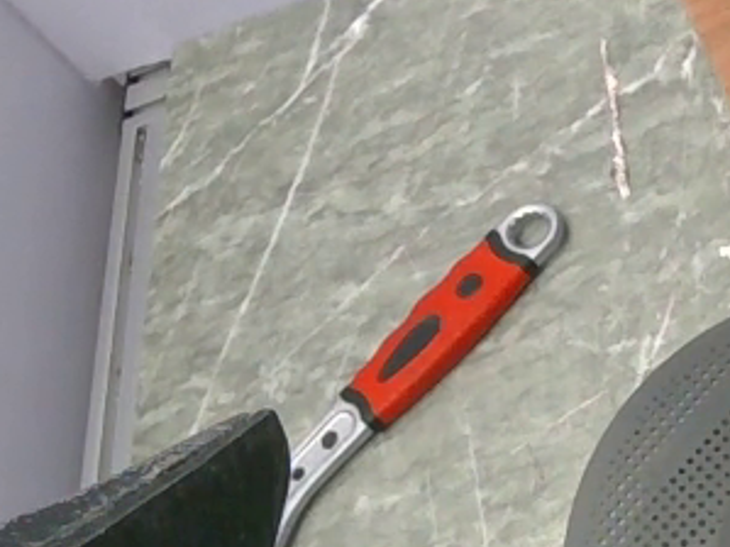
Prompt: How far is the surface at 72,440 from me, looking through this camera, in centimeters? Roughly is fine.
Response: 64 cm

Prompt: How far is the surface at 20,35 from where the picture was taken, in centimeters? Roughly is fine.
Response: 72 cm

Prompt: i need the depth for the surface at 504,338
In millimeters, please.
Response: 498 mm

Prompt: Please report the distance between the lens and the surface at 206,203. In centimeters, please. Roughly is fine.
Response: 64 cm

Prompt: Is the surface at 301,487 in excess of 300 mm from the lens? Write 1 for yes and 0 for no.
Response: 1

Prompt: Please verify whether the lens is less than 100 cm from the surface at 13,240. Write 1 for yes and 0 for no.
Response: 1

